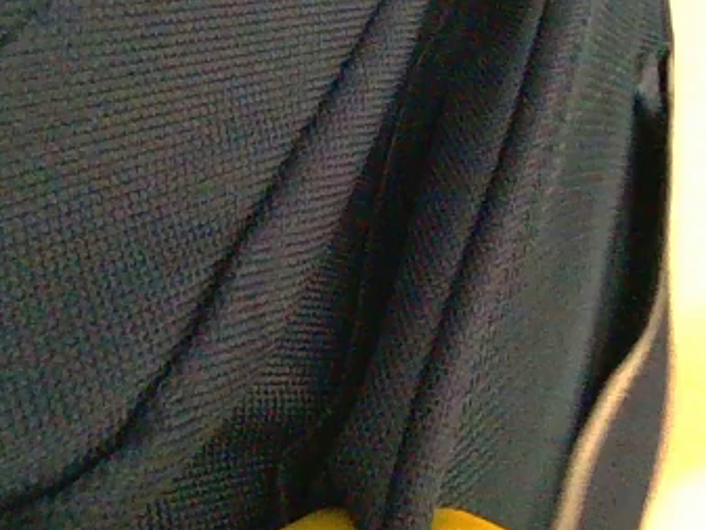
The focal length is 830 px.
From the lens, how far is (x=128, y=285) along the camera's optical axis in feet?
0.26

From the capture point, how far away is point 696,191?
61.9cm

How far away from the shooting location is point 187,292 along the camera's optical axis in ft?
0.28

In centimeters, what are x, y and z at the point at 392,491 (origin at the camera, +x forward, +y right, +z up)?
(8.1, 0.4, -2.2)

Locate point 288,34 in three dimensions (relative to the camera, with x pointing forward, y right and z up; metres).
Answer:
(0.093, -0.007, 0.026)

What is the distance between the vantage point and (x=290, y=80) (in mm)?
94

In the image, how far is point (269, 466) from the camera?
0.298 ft

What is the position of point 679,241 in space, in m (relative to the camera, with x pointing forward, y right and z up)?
(0.628, 0.253, 0.018)

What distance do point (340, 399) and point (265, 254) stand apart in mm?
19

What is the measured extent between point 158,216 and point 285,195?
0.61 inches

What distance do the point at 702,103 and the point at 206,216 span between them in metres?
0.61

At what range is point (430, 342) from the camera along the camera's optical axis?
86mm

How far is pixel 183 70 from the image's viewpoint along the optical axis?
8.3cm

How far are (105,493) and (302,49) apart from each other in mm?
53

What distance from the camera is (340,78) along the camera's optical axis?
0.10 meters

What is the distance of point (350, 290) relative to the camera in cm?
9.9

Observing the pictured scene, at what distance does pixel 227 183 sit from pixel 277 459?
1.21 inches

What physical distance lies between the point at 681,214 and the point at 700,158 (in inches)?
1.78
